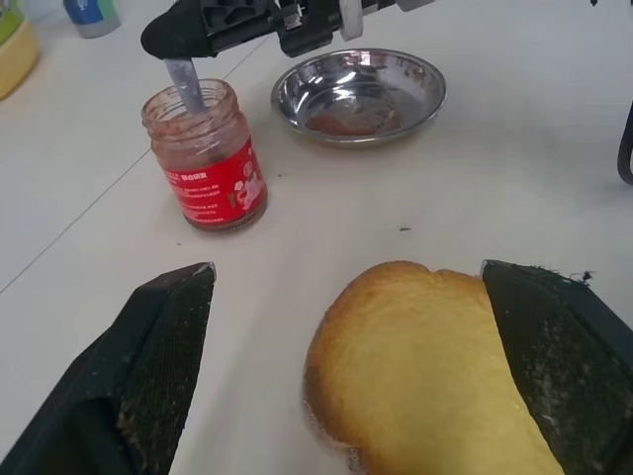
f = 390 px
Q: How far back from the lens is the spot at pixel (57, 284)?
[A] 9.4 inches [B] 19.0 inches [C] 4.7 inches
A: [A]
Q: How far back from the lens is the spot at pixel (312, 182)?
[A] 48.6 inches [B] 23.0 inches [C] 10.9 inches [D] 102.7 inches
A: [C]
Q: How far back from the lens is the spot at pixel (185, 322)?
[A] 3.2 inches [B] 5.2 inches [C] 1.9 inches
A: [A]
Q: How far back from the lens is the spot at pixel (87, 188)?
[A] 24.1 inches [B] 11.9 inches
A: [B]
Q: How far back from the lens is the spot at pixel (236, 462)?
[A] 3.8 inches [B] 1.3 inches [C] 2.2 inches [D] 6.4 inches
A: [D]
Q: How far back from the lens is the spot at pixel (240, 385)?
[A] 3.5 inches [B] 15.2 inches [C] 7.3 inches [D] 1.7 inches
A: [C]
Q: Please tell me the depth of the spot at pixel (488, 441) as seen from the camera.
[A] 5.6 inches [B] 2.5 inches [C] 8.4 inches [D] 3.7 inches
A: [A]
